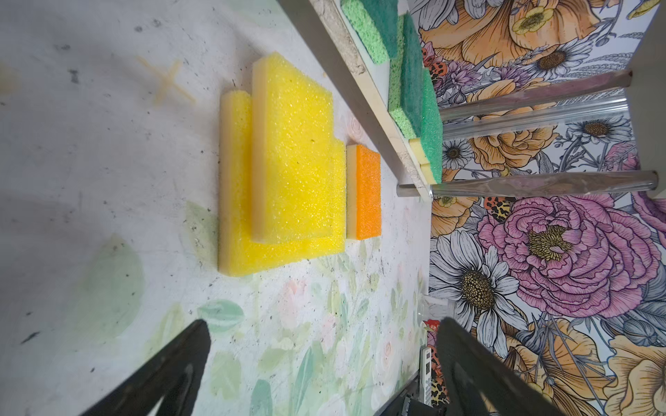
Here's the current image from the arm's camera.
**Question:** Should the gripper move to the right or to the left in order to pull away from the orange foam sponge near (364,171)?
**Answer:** Left

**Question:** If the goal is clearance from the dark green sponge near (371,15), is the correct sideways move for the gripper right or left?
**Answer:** Left

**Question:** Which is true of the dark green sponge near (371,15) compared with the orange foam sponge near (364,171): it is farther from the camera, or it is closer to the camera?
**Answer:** Closer

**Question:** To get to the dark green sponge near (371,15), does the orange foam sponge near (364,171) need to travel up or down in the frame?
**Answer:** Up

